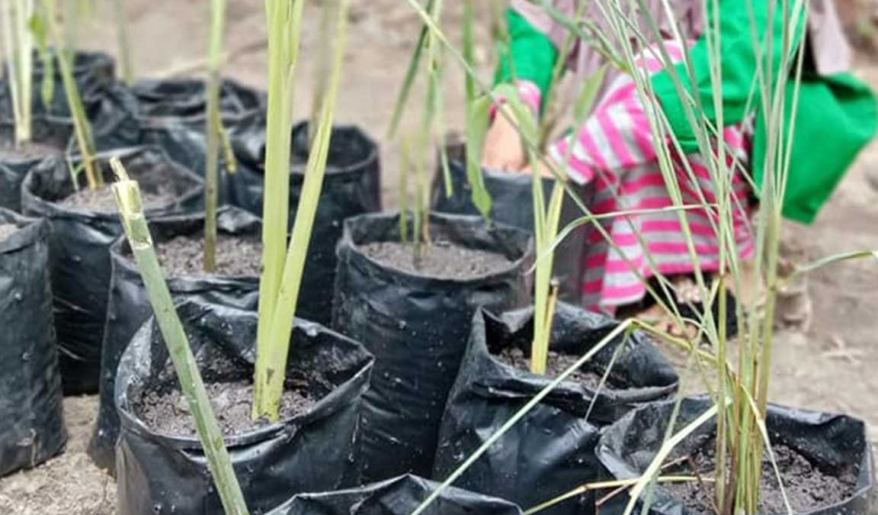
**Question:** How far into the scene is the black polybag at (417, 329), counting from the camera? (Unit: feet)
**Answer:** Judging by eye, the black polybag at (417, 329) is 6.0 feet from the camera.

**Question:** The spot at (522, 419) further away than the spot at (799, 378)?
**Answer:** No.

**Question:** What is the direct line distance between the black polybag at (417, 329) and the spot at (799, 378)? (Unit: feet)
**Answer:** The black polybag at (417, 329) and the spot at (799, 378) are 1.7 feet apart.

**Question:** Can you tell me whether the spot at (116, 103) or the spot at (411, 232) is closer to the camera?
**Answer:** For the spot at (116, 103) versus the spot at (411, 232), closer to the camera is the spot at (411, 232).

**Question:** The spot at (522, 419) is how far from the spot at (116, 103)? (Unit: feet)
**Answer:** The spot at (522, 419) lies at a distance from the spot at (116, 103) of about 3.1 feet.

